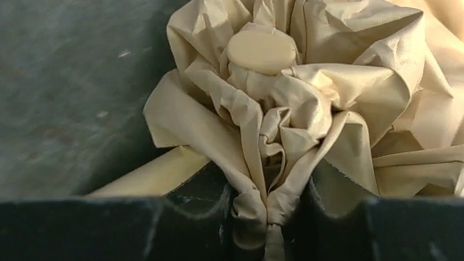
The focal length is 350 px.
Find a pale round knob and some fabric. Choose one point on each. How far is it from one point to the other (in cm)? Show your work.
Pale round knob: at (257, 51), depth ≈ 11.1 cm
Fabric: at (402, 86), depth ≈ 10.7 cm
Gap across the image ≈ 4.6 cm
Depth gap = 11.1 − 10.7 = 0.4 cm
Distance = √(gap across the image² + depth gap²) = √(4.6² + 0.4²) = 4.6 cm
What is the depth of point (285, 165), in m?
0.095
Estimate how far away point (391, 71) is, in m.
0.105
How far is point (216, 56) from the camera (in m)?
0.122
